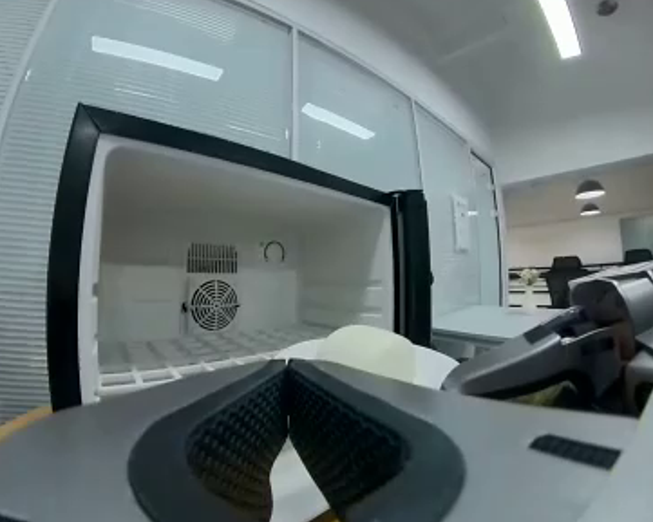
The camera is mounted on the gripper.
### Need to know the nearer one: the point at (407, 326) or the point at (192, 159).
point at (192, 159)

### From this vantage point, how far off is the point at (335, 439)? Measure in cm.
8.4

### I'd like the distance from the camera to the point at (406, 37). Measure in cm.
199.4

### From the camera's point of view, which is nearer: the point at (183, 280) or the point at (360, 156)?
point at (183, 280)

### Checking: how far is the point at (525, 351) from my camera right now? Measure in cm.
14.9

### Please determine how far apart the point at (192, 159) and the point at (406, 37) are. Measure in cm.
278.8

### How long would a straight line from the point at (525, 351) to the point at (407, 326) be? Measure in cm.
23.7

